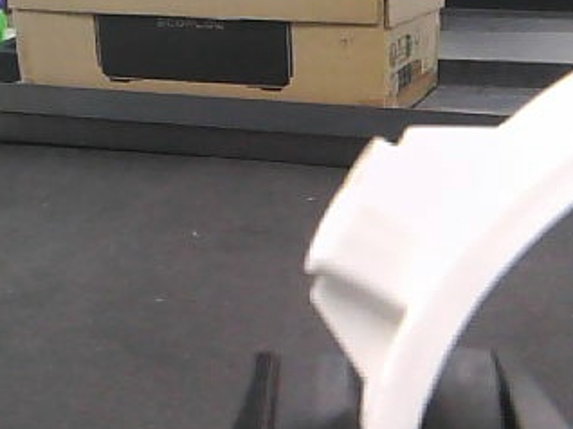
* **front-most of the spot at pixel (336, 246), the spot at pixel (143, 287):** the spot at pixel (336, 246)
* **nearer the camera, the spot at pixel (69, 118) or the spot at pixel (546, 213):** the spot at pixel (546, 213)
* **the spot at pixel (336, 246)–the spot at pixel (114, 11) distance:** 0.985 m
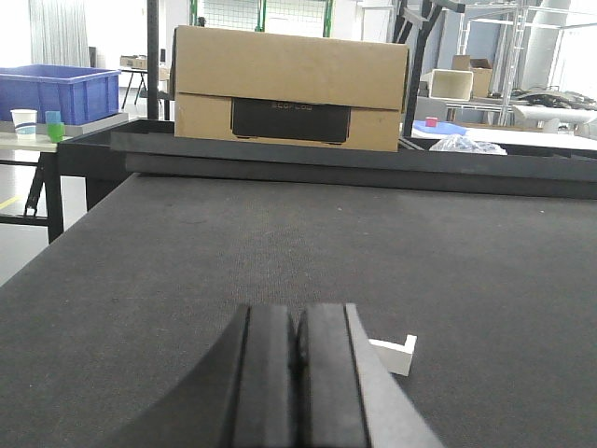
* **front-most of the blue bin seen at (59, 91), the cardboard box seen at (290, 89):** the cardboard box
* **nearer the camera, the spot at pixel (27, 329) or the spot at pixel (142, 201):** the spot at pixel (27, 329)
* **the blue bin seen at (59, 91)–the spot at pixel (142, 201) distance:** 0.836 m
